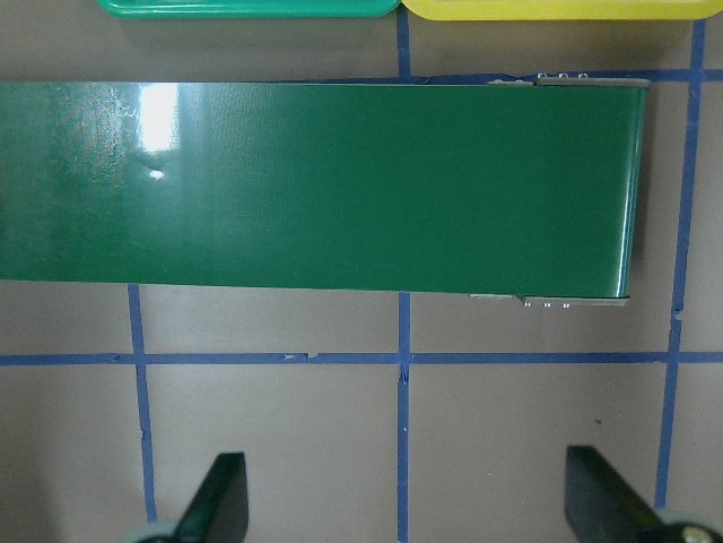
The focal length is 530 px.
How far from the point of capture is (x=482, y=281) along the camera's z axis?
15.49 inches

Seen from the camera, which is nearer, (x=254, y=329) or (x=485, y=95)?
(x=485, y=95)

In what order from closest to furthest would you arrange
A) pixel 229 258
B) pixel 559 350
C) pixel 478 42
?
pixel 229 258 → pixel 478 42 → pixel 559 350

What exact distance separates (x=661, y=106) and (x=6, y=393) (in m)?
0.65

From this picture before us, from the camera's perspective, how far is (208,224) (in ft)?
1.30

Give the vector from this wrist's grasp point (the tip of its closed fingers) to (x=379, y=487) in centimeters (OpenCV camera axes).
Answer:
(0.3, 14.9, 34.5)

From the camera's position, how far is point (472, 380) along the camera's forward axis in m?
0.48

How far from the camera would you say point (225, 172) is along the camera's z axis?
15.41 inches

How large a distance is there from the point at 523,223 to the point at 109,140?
0.31 m

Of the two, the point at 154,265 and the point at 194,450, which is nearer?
the point at 154,265

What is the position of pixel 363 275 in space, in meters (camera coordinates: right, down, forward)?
(-0.001, 0.003, 0.397)

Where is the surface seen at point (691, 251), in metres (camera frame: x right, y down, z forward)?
(0.283, -0.017, 0.452)

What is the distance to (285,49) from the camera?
0.44 meters

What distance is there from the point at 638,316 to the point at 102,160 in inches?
18.18

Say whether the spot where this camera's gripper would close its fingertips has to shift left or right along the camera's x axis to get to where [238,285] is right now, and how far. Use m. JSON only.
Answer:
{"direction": "left", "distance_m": 0.107}

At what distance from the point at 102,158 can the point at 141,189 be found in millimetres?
37

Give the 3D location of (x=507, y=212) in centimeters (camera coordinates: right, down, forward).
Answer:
(10.6, -4.4, 38.6)

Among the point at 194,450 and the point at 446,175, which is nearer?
the point at 446,175

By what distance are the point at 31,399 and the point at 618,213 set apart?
0.55 meters

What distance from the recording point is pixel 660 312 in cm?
46.3

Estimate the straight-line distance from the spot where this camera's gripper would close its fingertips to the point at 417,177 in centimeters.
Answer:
26.0

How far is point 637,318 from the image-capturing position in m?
0.47

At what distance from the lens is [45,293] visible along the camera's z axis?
0.49 metres

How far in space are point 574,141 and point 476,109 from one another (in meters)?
0.07

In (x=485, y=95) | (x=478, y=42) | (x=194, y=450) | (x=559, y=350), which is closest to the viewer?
(x=485, y=95)

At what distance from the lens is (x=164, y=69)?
0.45 meters

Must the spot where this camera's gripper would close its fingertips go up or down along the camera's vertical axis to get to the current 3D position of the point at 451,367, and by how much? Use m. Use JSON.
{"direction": "down", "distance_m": 0.030}
